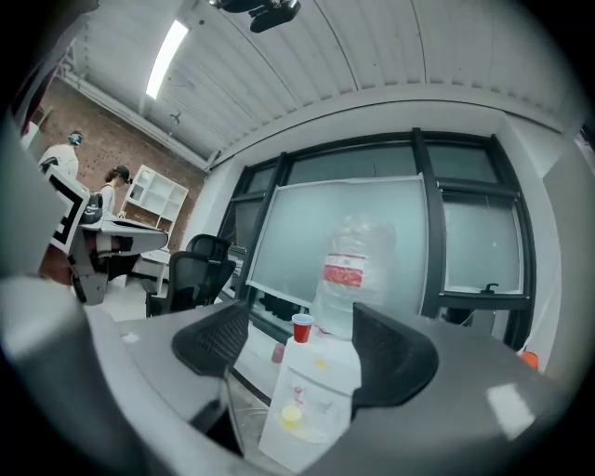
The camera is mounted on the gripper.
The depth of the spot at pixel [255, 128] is 177.6 cm.
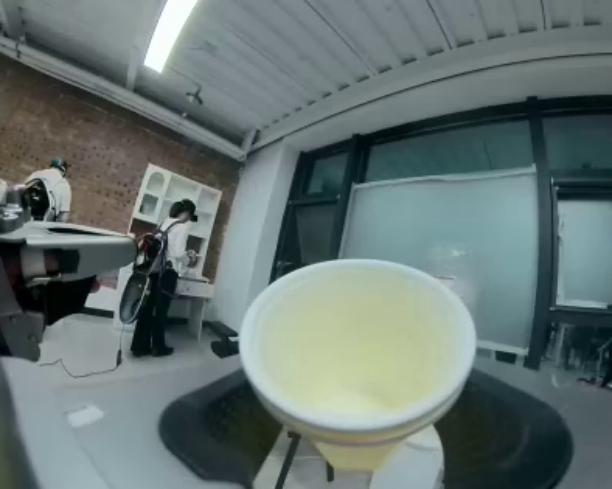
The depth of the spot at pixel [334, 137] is 246.1 cm.
